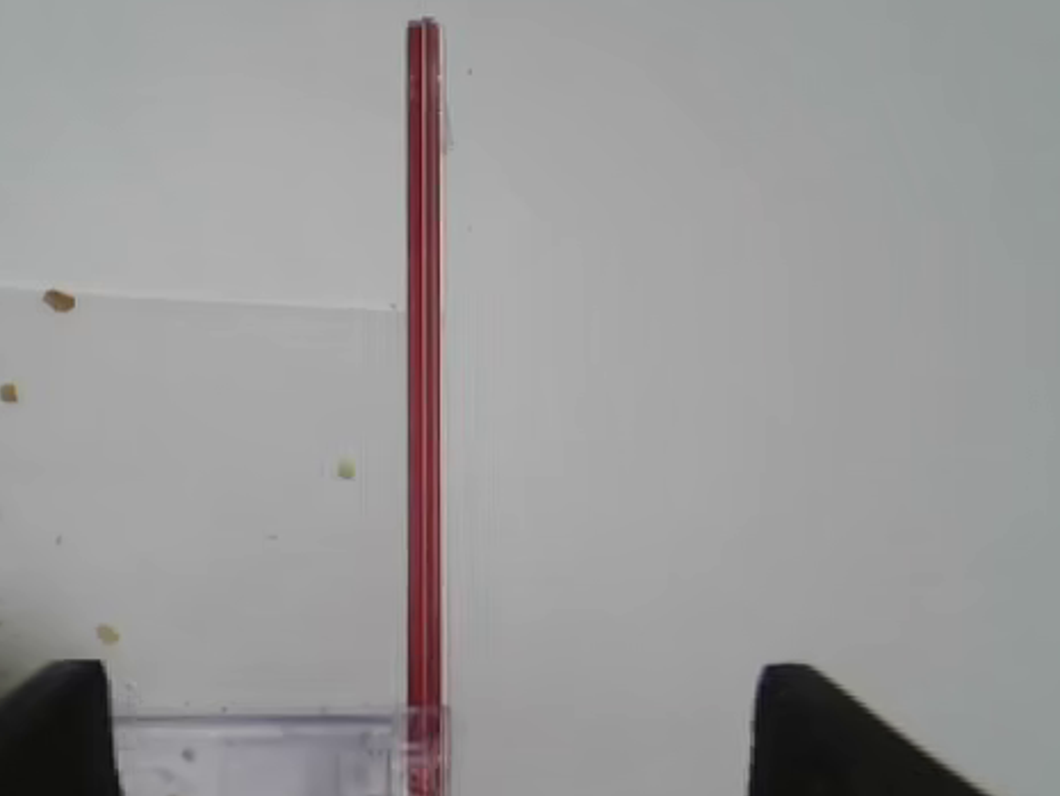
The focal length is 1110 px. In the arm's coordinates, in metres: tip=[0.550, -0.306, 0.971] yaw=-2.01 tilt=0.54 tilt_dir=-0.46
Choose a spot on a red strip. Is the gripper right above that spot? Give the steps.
Red strip: pixel (425, 71)
Where the gripper would land: (417, 671)
Offset right in the image ~ 0.000 m
Offset up in the image ~ 0.190 m
Image right, in the arm's axes = (cos(yaw), sin(yaw)) = (cos(-2.01), sin(-2.01)) = (-0.425, -0.905)
Image up, in the arm's axes = (-sin(yaw), cos(yaw)) = (0.905, -0.425)
Move = offset right * image right + offset up * image up = 0.000 * (-0.425, -0.905) + 0.190 * (0.905, -0.425) = (0.172, -0.081) m
Target = tip + move = (0.550, -0.306) + (0.172, -0.081) = (0.722, -0.387) m
Distance to move = sqrt(0.172**2 + (-0.081)**2) = 0.190 m
Lined up (within 0.02 m)? 0.190 >= 0.02, so no
